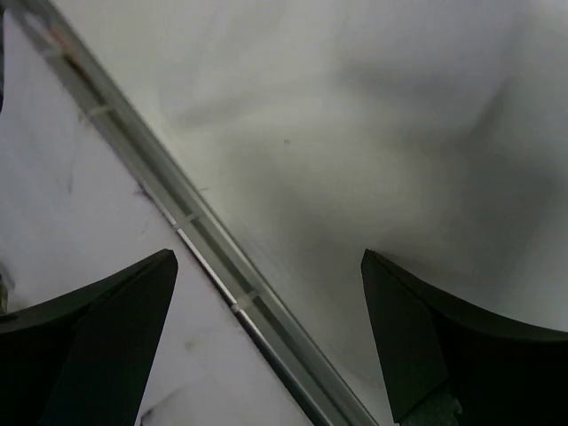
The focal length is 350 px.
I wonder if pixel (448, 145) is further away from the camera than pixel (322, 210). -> No
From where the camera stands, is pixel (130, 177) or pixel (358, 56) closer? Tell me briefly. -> Checking pixel (130, 177) against pixel (358, 56), the one with less depth is pixel (358, 56).
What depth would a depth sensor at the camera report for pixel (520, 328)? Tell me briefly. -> The distance between the lens and pixel (520, 328) is 68 mm.
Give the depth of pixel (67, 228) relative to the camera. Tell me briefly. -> In this image, the depth of pixel (67, 228) is roughly 317 mm.
